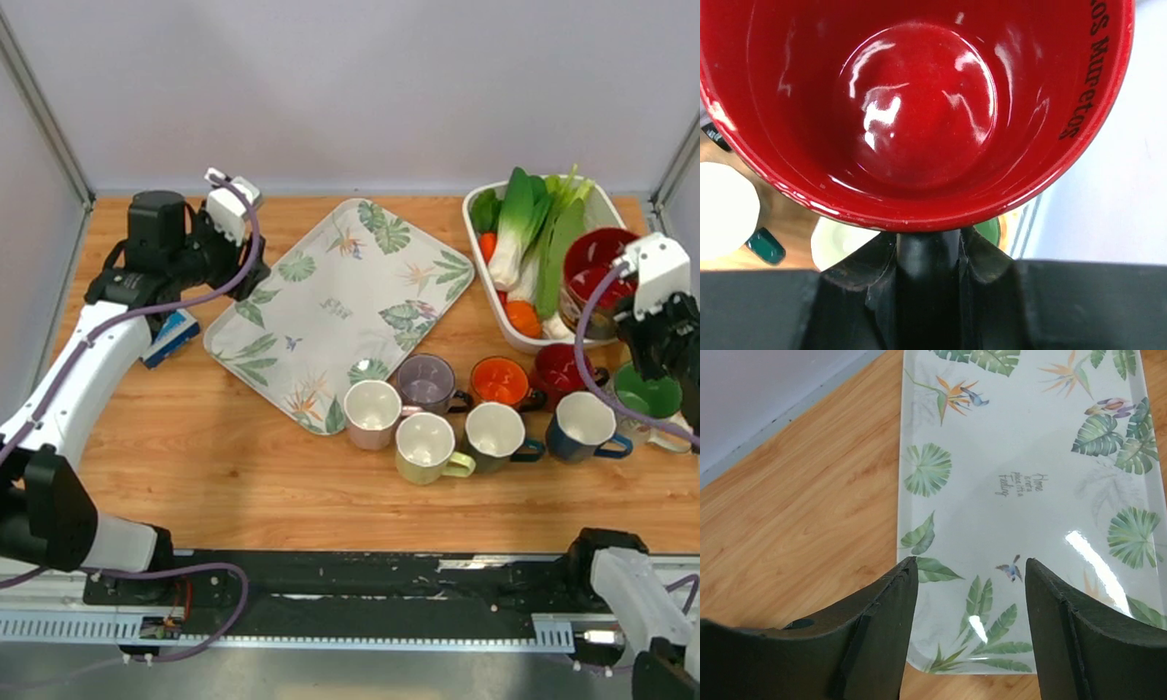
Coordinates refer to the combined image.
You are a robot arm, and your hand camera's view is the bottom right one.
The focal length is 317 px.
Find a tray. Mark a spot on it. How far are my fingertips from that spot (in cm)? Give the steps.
Where the fingertips would meet: pixel (970, 565), depth ≈ 14.9 cm
Tray: pixel (1023, 459), depth ≈ 39.1 cm
Forward = object depth − fingertip depth = 39.1 − 14.9 = 24.2 cm
Right of the fingertips ≈ 6.3 cm
Down from the fingertips ≈ -10.2 cm
Distance = √(forward² + right² + down²) = √(24.2² + 6.3² + (-10.2)²) = 27.0 cm
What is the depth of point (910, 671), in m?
0.354
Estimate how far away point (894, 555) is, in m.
0.385
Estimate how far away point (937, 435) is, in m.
0.408
